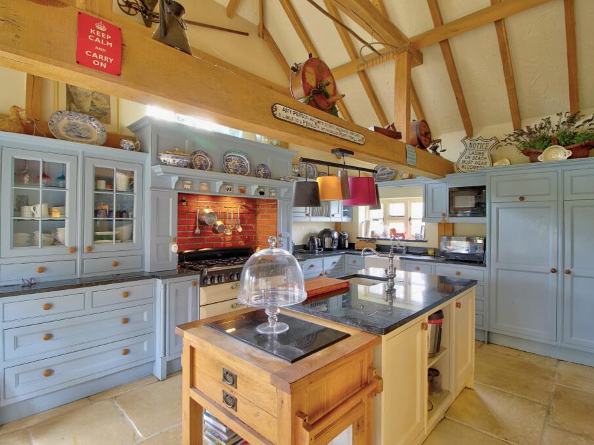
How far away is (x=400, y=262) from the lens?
454 cm

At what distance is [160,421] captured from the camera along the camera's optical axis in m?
2.35

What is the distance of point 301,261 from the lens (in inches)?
180

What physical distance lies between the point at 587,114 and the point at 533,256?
1.91 m

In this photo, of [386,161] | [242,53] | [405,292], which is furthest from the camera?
[242,53]

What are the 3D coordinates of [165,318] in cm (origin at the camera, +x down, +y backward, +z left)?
(89, -293, 121)

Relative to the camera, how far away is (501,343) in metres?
3.69

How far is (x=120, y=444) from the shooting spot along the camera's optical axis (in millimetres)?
2123

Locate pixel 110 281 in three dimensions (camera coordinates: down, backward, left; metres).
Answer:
(0.49, -2.70, 1.57)

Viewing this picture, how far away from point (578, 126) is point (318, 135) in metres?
3.40

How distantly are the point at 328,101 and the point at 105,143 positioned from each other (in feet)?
7.58

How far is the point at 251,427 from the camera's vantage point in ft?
4.33

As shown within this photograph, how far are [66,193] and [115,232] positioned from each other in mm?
509

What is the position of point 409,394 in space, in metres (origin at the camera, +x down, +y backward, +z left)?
(1.01, -1.81, -0.66)

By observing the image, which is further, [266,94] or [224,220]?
[224,220]

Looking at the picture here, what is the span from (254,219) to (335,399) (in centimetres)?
318

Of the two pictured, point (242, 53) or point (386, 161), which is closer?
point (386, 161)

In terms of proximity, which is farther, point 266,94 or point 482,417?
point 482,417

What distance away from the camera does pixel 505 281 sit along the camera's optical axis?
3.61 meters

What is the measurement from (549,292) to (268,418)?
3562 millimetres

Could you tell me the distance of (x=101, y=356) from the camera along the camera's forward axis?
270cm

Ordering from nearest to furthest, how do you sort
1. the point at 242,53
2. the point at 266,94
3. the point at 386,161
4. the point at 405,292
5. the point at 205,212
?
the point at 266,94 < the point at 405,292 < the point at 386,161 < the point at 205,212 < the point at 242,53

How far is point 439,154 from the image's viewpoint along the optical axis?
4141 mm
